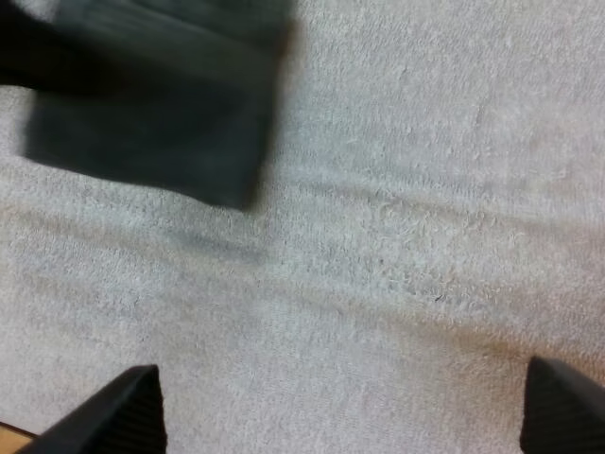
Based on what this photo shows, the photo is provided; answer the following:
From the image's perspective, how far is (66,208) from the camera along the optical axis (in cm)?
38.6

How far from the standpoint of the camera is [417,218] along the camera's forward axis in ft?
1.153

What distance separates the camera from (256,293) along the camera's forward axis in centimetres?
35.8

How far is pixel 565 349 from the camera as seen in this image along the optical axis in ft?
1.043

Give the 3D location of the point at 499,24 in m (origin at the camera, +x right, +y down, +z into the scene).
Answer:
(0.115, -0.129, 0.352)

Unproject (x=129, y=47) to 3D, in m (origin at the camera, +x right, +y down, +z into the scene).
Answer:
(-0.122, -0.127, 0.392)

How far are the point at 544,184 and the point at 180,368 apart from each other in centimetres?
24.5

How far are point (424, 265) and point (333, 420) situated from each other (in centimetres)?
10.7

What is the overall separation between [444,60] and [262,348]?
212 mm

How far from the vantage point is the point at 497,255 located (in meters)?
0.336

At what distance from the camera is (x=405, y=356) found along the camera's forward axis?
0.338 metres

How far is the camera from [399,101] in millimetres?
367

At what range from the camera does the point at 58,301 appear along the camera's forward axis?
1.247 ft

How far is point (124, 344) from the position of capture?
371 mm

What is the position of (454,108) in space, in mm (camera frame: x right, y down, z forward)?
(89, -78, 355)

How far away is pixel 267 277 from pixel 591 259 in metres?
0.186

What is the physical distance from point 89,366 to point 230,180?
150 mm

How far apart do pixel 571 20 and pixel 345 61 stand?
5.39 inches
